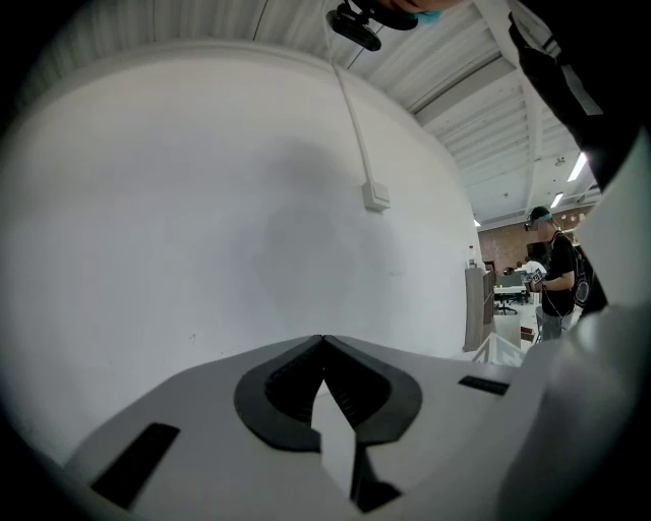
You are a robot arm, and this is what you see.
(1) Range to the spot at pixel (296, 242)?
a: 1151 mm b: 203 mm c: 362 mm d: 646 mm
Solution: c
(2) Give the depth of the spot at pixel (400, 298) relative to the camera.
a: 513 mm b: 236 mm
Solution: a
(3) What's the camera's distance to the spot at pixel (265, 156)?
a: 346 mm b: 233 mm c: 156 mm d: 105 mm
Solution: a
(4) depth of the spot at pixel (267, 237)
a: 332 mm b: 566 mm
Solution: a
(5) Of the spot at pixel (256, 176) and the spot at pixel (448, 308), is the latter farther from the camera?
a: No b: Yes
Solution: b
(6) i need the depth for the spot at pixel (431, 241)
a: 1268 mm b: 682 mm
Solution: b
